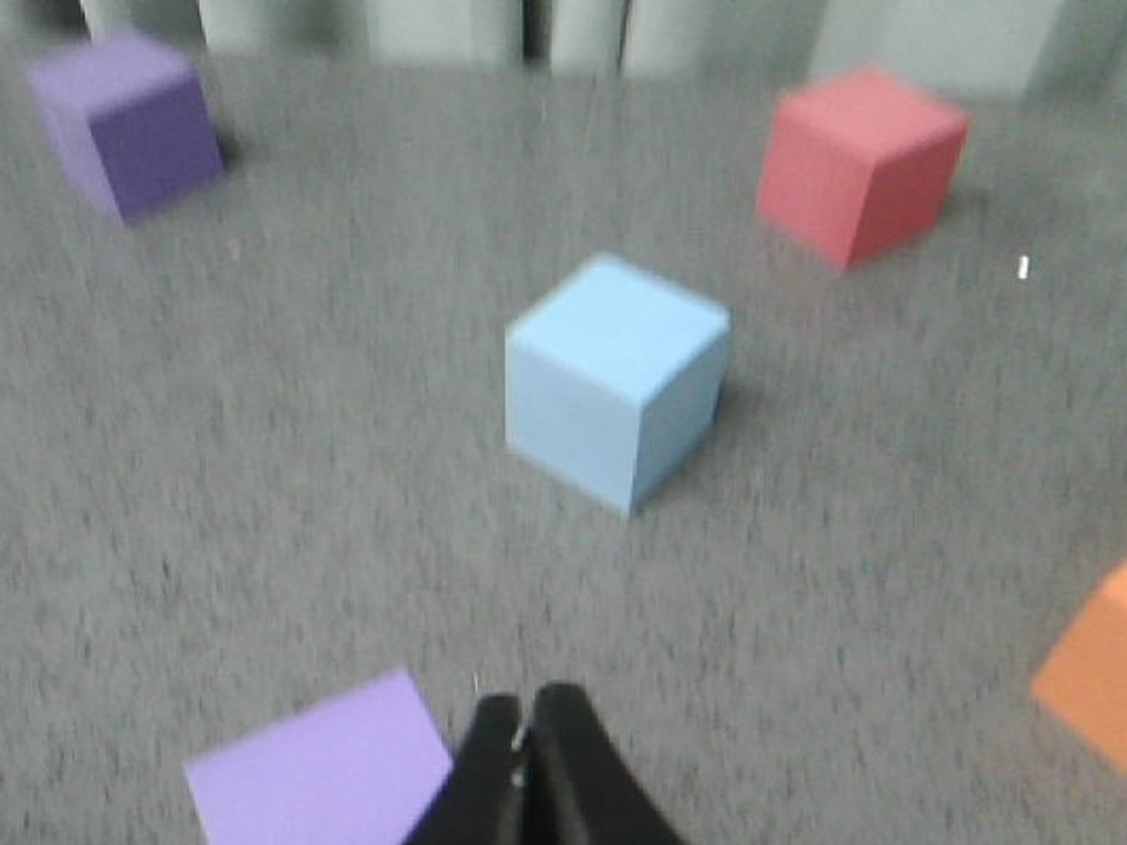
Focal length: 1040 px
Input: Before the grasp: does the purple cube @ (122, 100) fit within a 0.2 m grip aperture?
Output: Yes.
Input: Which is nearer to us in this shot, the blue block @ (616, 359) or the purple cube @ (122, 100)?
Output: The blue block.
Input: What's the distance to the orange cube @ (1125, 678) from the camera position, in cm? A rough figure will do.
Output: 31 cm.
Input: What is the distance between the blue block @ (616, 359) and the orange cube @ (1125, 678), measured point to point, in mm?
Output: 184 mm.
